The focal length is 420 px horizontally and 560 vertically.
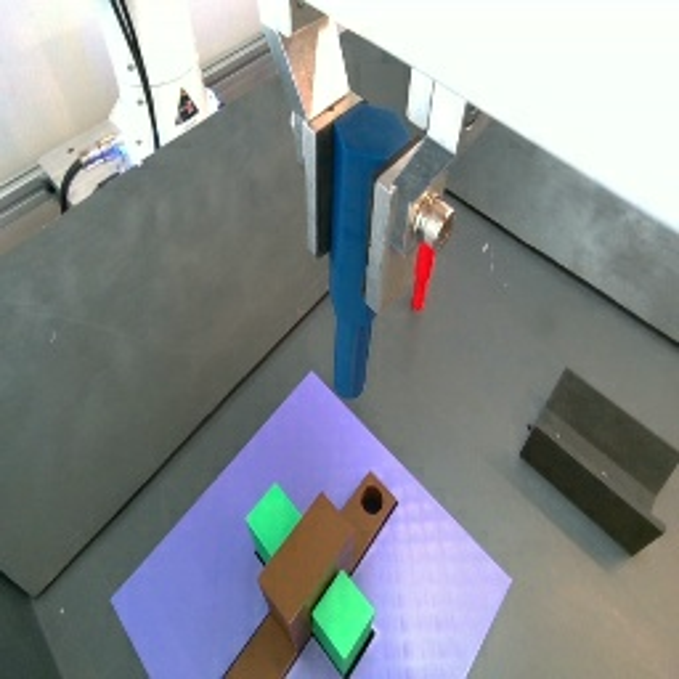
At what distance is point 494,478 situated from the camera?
430 mm

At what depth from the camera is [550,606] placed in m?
0.37

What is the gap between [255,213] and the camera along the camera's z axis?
489 millimetres

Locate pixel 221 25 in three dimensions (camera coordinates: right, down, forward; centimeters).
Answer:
(-23.7, -51.3, 88.7)

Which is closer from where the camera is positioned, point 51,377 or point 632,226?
point 51,377

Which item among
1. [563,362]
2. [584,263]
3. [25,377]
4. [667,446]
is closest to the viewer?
[25,377]

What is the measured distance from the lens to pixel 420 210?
0.12m

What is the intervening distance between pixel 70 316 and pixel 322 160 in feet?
1.15

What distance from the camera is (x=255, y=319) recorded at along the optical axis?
1.610 ft

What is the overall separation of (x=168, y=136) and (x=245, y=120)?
0.15 m

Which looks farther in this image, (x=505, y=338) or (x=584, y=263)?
(x=584, y=263)

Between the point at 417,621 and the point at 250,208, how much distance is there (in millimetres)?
363

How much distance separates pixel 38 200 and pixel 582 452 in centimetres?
85.3

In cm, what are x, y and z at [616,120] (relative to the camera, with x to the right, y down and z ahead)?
(4.4, -2.5, 6.3)

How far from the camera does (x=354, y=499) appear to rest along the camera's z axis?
35.5 cm

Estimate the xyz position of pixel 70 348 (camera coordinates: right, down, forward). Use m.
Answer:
(-0.244, 0.004, 0.385)

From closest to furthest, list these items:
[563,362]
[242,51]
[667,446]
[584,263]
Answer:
1. [667,446]
2. [563,362]
3. [584,263]
4. [242,51]

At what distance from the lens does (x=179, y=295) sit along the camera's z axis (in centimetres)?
44.1

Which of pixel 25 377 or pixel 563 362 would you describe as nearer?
pixel 25 377

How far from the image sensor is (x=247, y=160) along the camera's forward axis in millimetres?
483

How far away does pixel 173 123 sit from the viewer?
0.56 metres

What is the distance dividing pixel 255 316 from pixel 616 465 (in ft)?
1.34

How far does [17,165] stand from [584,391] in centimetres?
95.6
